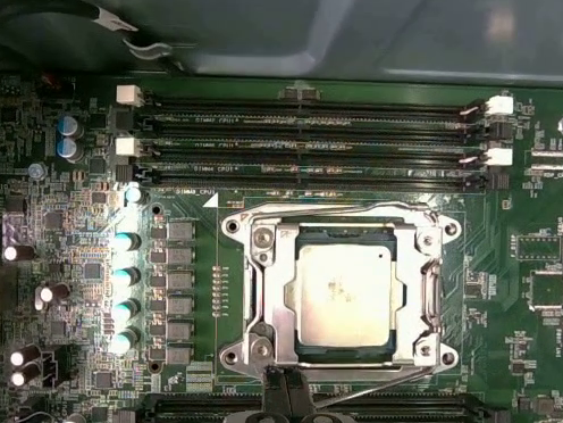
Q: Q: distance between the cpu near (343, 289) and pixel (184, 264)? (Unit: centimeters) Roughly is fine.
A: 7 cm
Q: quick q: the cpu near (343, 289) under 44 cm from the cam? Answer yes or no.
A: yes
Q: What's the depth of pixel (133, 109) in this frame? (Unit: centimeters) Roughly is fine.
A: 19 cm
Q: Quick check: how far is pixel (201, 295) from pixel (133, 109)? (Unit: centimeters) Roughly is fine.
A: 8 cm
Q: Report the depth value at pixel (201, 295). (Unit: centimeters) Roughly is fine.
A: 19 cm
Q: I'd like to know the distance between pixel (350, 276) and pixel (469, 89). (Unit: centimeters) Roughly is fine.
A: 10 cm
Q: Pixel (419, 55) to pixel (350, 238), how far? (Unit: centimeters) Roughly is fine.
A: 8 cm
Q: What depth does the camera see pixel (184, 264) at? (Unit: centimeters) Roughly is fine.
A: 19 cm
